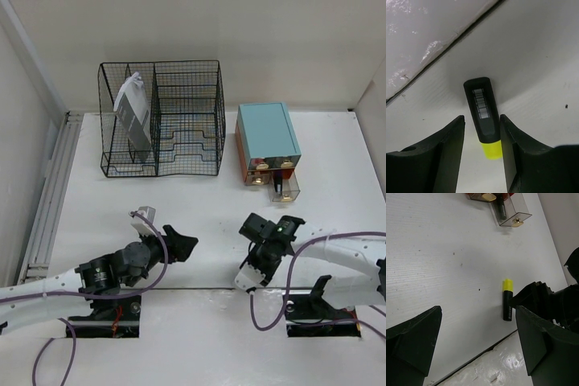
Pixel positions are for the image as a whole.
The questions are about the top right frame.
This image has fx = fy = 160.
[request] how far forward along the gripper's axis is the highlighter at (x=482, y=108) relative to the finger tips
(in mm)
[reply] Approximately 6 mm.
